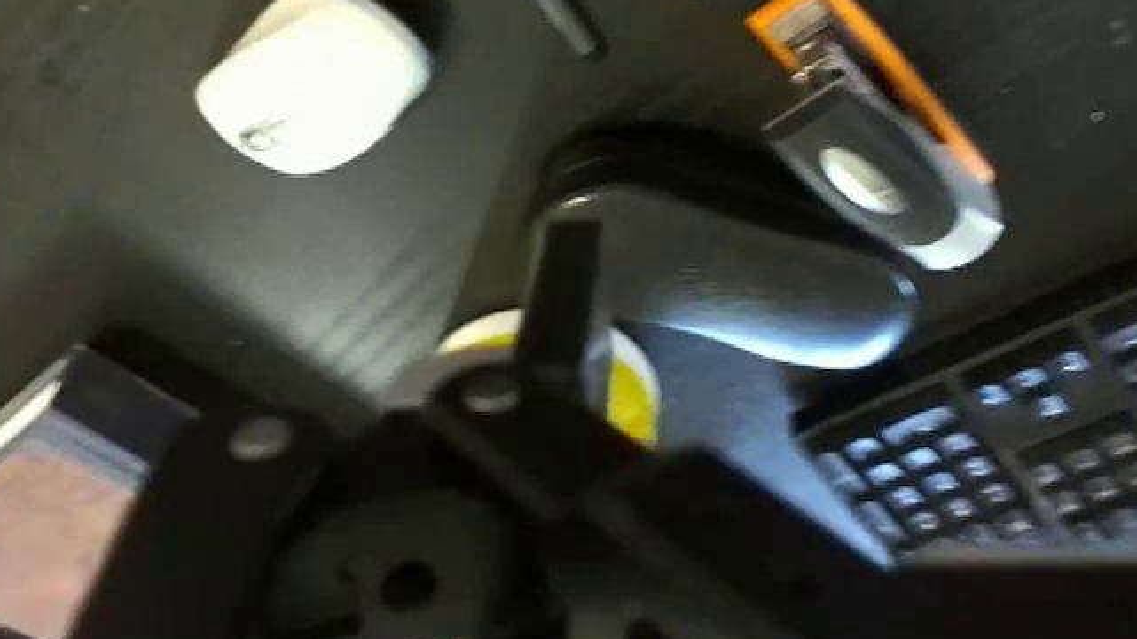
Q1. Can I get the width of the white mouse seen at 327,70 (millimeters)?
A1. I'd estimate 62 mm.

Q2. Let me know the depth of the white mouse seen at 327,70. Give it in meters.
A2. Around 0.475 m.

